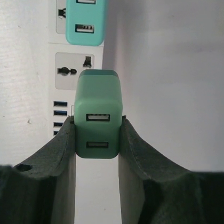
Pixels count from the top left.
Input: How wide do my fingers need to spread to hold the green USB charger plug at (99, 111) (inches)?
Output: It measures about 1.0 in.
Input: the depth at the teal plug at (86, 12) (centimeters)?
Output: 16.1 cm.
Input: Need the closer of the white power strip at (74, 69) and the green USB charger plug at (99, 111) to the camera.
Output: That would be the green USB charger plug.
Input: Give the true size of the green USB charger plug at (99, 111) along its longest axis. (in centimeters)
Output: Around 5.3 cm long.
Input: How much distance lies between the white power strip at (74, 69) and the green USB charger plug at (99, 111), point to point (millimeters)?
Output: Somewhere around 84 mm.
